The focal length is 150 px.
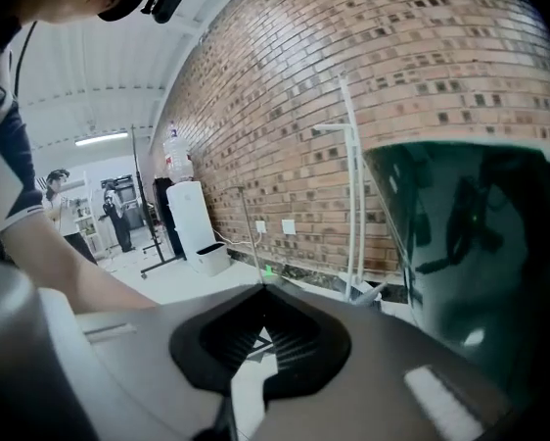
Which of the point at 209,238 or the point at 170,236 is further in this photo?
the point at 170,236

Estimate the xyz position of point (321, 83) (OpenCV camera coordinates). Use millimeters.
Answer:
(224, -619, 516)

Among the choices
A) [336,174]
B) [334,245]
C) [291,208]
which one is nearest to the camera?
[336,174]

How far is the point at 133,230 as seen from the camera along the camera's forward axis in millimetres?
3034

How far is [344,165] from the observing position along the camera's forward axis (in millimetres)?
602

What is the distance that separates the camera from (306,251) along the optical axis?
34.81 inches

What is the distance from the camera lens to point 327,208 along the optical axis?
72.1 centimetres

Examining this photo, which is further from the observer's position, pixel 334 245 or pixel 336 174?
pixel 334 245

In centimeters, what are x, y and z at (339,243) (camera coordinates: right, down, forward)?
(33.2, 12.0, 73.9)

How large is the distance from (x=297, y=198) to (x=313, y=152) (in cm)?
25.7

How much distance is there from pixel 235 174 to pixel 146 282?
1.45m

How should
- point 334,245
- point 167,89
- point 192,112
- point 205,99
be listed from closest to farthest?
point 334,245 → point 205,99 → point 192,112 → point 167,89

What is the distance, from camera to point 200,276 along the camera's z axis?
1.22 meters

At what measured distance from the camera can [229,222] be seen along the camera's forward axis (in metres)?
1.34

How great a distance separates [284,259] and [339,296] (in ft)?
1.40

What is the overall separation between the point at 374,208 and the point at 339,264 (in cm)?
35.4

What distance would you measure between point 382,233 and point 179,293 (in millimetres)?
1418

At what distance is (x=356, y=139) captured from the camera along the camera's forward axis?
1.379 ft

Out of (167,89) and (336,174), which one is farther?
(167,89)

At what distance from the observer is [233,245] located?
140.4cm

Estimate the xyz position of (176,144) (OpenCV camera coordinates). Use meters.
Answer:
(-0.902, -0.701, 1.106)

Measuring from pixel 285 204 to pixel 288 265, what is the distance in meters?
0.42

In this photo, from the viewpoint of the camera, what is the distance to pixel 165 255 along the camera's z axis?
1.80m
